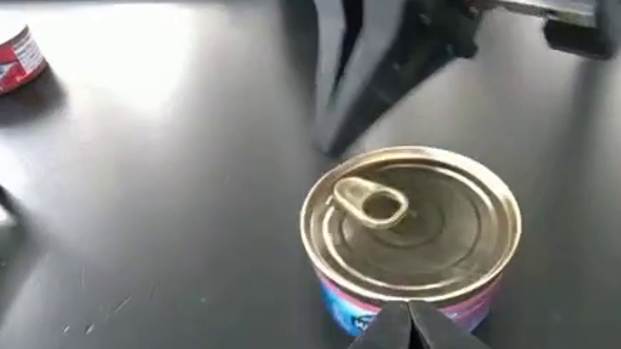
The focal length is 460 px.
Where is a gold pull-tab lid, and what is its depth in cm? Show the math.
Position in the image: (409, 225)
Edges: (300, 220), (519, 230)
Apparent span = √((519 − 300)² + (230 − 220)²) = 219 px
Actual span ≈ 8.0 cm
Depth = focal length × actual span ÷ apparent span = 460 × 8.0 ÷ 219 = 16.8 cm
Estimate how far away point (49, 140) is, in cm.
30.4
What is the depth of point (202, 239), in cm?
23.7
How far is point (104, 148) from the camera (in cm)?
29.6
